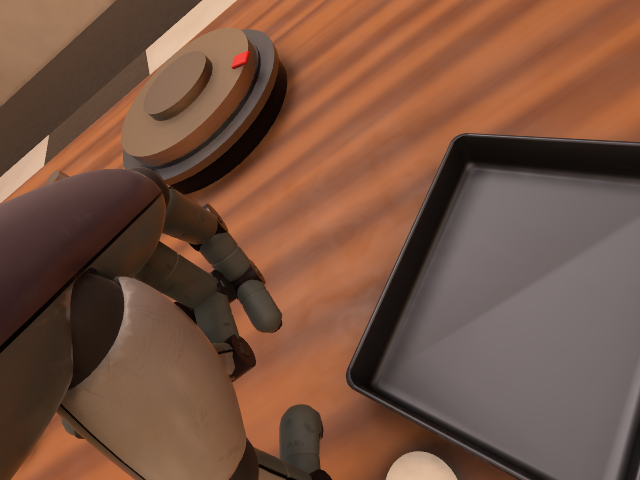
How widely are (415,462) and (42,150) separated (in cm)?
358.9

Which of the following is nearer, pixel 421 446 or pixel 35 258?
pixel 35 258

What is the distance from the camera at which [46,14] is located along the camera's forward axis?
403.8 centimetres

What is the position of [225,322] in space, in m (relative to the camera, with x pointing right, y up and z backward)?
(-0.037, -0.032, -0.158)

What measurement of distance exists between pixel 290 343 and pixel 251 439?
0.202 feet

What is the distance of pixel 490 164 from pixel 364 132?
11.0cm

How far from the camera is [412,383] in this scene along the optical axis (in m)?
0.216

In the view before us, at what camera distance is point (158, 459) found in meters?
0.083

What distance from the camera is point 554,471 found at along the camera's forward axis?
0.171 meters

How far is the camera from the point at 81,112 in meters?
2.978

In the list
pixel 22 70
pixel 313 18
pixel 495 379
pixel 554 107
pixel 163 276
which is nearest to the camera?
pixel 163 276

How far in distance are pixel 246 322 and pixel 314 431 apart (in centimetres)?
16.2

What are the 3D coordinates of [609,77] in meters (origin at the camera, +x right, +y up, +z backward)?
(0.175, 0.098, -0.246)

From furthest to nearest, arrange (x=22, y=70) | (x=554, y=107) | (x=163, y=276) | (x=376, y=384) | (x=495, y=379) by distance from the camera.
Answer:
1. (x=22, y=70)
2. (x=554, y=107)
3. (x=376, y=384)
4. (x=495, y=379)
5. (x=163, y=276)

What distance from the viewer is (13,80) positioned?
4327 millimetres

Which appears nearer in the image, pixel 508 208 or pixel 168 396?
pixel 168 396

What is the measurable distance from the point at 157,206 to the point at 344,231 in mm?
190

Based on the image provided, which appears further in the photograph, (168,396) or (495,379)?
(495,379)

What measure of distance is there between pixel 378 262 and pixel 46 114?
162.41 inches

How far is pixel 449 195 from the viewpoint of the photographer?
0.832 feet

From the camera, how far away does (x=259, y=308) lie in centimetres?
17.9

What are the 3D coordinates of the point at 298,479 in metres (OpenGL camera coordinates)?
(-0.006, -0.069, -0.118)

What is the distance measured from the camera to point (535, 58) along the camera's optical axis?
0.280m
